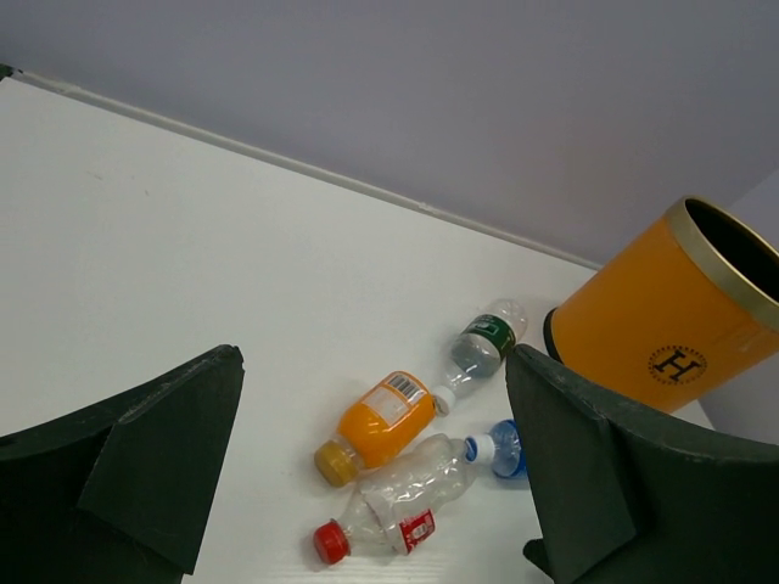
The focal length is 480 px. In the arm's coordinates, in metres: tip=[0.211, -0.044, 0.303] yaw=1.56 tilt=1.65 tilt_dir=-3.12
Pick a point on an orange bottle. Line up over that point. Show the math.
Orange bottle: at (396, 410)
Where the gripper would land: (204, 581)
Gap right in the image: about 0.124 m
Gap up in the image: about 0.138 m
Image right, in the arm's axes = (cos(yaw), sin(yaw)) = (cos(1.56), sin(1.56)) = (0.011, 1.000)
Image up, in the arm's axes = (-sin(yaw), cos(yaw)) = (-1.000, 0.011)
Move = gap right * image right + gap up * image up = 0.124 * (0.011, 1.000) + 0.138 * (-1.000, 0.011) = (-0.137, 0.126) m
New position = tip + move = (0.211, -0.044) + (-0.137, 0.126) = (0.074, 0.082) m
Distance to move = sqrt((-0.137)^2 + 0.126^2) = 0.186 m
Lined up before moving (within 0.02 m)? 0.186 >= 0.02, so no
